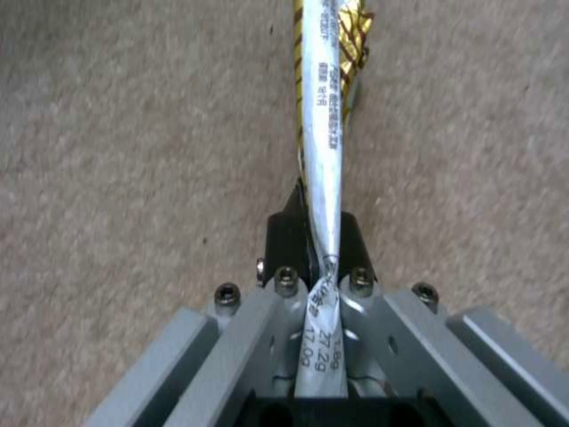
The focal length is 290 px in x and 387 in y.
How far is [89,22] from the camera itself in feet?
0.543

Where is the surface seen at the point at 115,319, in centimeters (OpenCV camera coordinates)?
(-7.7, 3.6, 12.9)

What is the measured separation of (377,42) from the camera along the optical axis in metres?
0.151

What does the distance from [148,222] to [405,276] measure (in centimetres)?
12.2

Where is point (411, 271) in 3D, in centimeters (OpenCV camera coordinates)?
(5.6, 1.9, 12.9)

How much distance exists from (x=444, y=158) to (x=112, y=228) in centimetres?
16.6

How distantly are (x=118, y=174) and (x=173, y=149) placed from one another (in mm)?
29

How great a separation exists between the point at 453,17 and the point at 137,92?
173mm

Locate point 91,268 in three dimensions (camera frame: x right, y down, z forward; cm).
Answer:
(-9.2, 1.9, 13.4)

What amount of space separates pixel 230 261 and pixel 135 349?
50 millimetres

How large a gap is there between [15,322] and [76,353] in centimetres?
3.3

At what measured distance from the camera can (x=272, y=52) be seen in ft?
0.514

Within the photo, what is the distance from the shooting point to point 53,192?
0.143 metres

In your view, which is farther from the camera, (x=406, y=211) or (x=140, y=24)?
(x=140, y=24)

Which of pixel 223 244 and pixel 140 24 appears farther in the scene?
pixel 140 24

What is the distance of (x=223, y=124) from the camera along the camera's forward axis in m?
0.148

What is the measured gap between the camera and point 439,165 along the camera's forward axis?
0.466 feet

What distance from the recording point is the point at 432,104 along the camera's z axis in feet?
0.480

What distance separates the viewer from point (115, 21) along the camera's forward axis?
0.165 m

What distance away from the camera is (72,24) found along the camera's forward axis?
0.546ft
